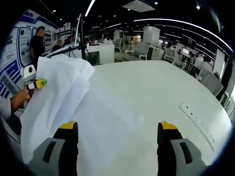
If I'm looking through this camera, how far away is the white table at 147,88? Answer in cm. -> 29 cm
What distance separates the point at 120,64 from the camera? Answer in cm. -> 48 cm
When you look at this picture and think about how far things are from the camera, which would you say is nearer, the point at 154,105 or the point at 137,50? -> the point at 154,105
